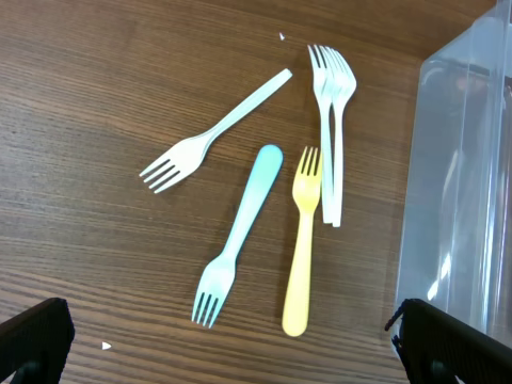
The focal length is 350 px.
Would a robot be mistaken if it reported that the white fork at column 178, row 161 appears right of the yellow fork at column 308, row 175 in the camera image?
yes
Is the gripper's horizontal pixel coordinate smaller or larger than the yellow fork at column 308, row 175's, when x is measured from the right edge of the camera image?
larger
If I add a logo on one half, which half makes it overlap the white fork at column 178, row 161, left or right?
left
